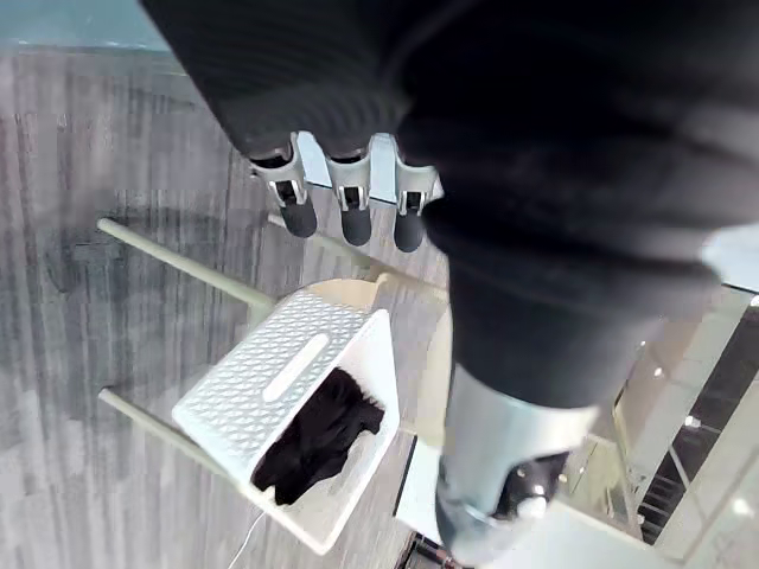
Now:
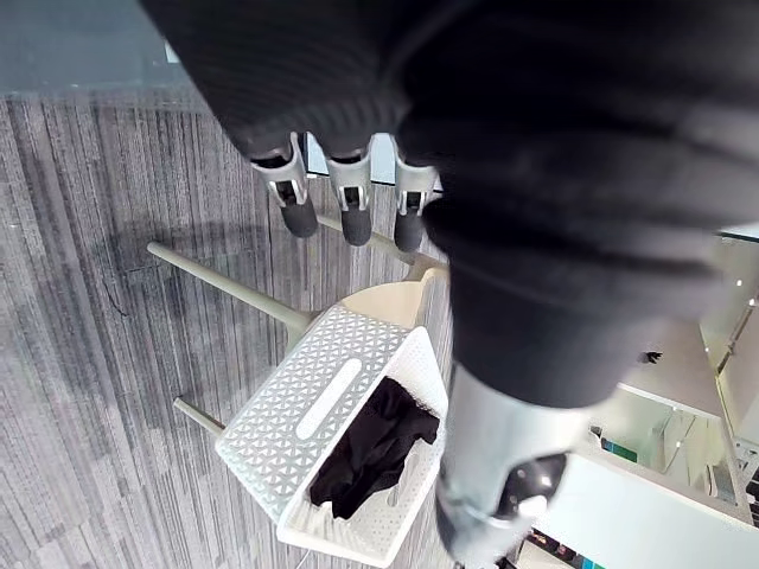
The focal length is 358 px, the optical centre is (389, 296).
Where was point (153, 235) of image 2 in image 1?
[107, 211]
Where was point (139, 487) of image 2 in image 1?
[46, 487]
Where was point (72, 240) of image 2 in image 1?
[21, 204]
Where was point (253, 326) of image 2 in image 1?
[196, 320]
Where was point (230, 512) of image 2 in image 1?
[144, 525]
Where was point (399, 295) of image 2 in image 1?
[355, 292]
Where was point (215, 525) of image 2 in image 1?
[124, 538]
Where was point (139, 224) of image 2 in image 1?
[93, 199]
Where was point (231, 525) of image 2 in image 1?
[143, 540]
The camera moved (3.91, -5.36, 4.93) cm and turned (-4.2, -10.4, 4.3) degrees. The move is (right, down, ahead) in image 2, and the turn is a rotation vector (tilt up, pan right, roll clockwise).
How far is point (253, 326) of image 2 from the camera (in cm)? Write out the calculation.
Match in image 1: (196, 320)
Lens distortion: small
With the camera's turn undone = (196, 320) rotated by (4.2, 10.4, -4.3) degrees = (275, 304)
Parallax in x = 275 - 253 = 22 px
Pixels from centre = 275 - 389 = -114 px
Depth = (focal length · move right - pixels from centre · move ahead) / parallax = (358 · 3.91 - (-114) · 4.93) / 22 = (1399.78 - (-562.02)) / 22 = 1961.8 / 22 = 89.2 cm
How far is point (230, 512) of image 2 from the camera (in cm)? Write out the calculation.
Match in image 1: (144, 525)
Lens distortion: small
With the camera's turn undone = (144, 525) rotated by (4.2, 10.4, -4.3) degrees = (251, 484)
Parallax in y = 484 - 512 = -28 px
Pixels from centre = 484 - 296 = 188 px
Depth = (focal length · move down - pixels from centre · move ahead) / parallax = (358 · (-5.36) - 188 · 4.93) / (-28) = (-1918.88 - 926.84) / (-28) = -2845.72 / (-28) = 101.6 cm
